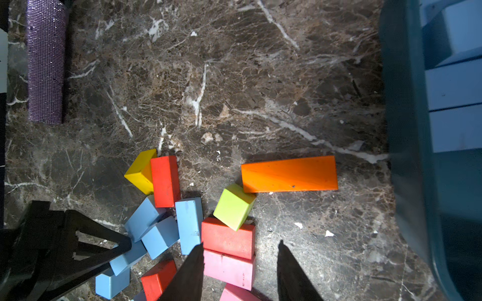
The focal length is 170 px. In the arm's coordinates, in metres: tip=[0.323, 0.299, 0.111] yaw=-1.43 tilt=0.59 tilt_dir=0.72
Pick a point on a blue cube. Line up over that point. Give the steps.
Blue cube: at (111, 283)
Where the gripper would land: (269, 206)
Offset right in the picture ≈ -0.207 m
Offset up in the picture ≈ -0.110 m
Picture right, in the arm's axes = (cos(yaw), sin(yaw)) = (cos(-1.43), sin(-1.43)) = (0.140, -0.990)
Picture up, in the arm's axes = (-sin(yaw), cos(yaw)) = (0.990, 0.140)
Move = offset right * picture right + offset up * picture up = -0.207 * (0.140, -0.990) + (-0.110) * (0.990, 0.140) = (-0.138, 0.190) m
Target = tip + move = (0.323, 0.299) + (-0.138, 0.190) = (0.185, 0.489) m
Length of the move = sqrt((-0.138)^2 + 0.190^2) = 0.235 m
Lined up before moving (within 0.02 m)? 0.235 >= 0.02, so no
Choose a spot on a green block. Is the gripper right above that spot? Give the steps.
Green block: at (235, 204)
Where the gripper would land: (269, 206)
Offset right in the picture ≈ -0.028 m
Offset up in the picture ≈ 0.007 m
Picture right, in the arm's axes = (cos(yaw), sin(yaw)) = (cos(-1.43), sin(-1.43)) = (0.140, -0.990)
Picture up, in the arm's axes = (-sin(yaw), cos(yaw)) = (0.990, 0.140)
Move = offset right * picture right + offset up * picture up = -0.028 * (0.140, -0.990) + 0.007 * (0.990, 0.140) = (0.003, 0.029) m
Target = tip + move = (0.323, 0.299) + (0.003, 0.029) = (0.326, 0.328) m
Length of the move = sqrt(0.003^2 + 0.029^2) = 0.029 m
Lined up (within 0.02 m)? 0.029 >= 0.02, so no
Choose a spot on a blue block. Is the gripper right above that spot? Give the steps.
Blue block: at (189, 218)
Where the gripper would land: (269, 206)
Offset right in the picture ≈ -0.091 m
Offset up in the picture ≈ -0.018 m
Picture right, in the arm's axes = (cos(yaw), sin(yaw)) = (cos(-1.43), sin(-1.43)) = (0.140, -0.990)
Picture up, in the arm's axes = (-sin(yaw), cos(yaw)) = (0.990, 0.140)
Move = offset right * picture right + offset up * picture up = -0.091 * (0.140, -0.990) + (-0.018) * (0.990, 0.140) = (-0.031, 0.088) m
Target = tip + move = (0.323, 0.299) + (-0.031, 0.088) = (0.292, 0.387) m
Length of the move = sqrt((-0.031)^2 + 0.088^2) = 0.093 m
Lined up (within 0.02 m)? 0.093 >= 0.02, so no
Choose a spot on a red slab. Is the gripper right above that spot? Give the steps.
Red slab: at (163, 165)
Where the gripper would land: (269, 206)
Offset right in the picture ≈ -0.130 m
Offset up in the picture ≈ 0.040 m
Picture right, in the arm's axes = (cos(yaw), sin(yaw)) = (cos(-1.43), sin(-1.43)) = (0.140, -0.990)
Picture up, in the arm's axes = (-sin(yaw), cos(yaw)) = (0.990, 0.140)
Move = offset right * picture right + offset up * picture up = -0.130 * (0.140, -0.990) + 0.040 * (0.990, 0.140) = (0.021, 0.134) m
Target = tip + move = (0.323, 0.299) + (0.021, 0.134) = (0.344, 0.433) m
Length of the move = sqrt(0.021^2 + 0.134^2) = 0.136 m
Lined up (within 0.02 m)? 0.136 >= 0.02, so no
